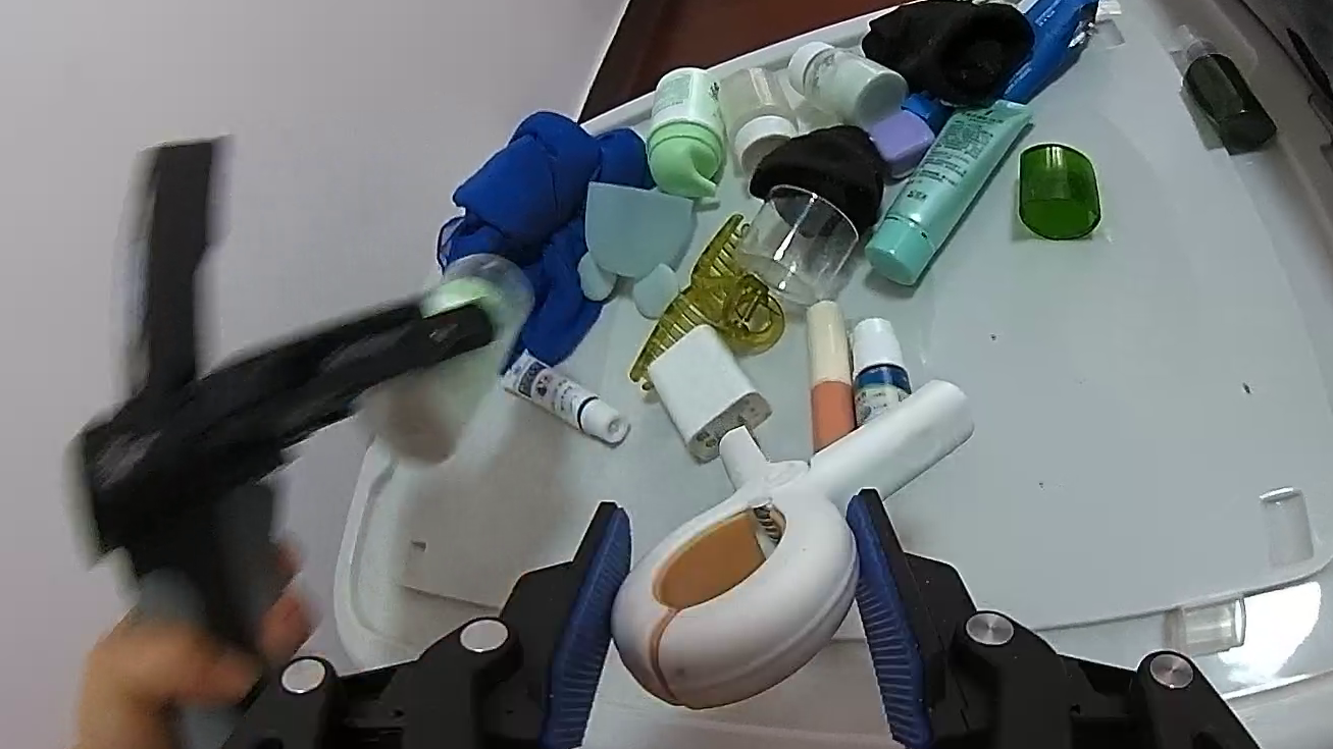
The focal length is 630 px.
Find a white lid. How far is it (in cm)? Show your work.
Location: (759, 136)
Endpoints: (736, 159), (785, 116)
Size in the image = sqrt((785 - 736)^2 + (159 - 116)^2) = 65 px
Physical size ≈ 3.5 cm
Depth = focal length * physical size / size in the image = 630 * 3.5 / 65 = 33.9 cm
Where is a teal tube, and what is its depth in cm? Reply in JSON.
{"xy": [974, 141], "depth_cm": 27.3}
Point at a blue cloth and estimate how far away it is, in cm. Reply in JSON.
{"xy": [520, 205], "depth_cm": 33.6}
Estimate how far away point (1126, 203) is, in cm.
23.4
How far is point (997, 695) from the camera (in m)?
0.062
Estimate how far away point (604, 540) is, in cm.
10.4
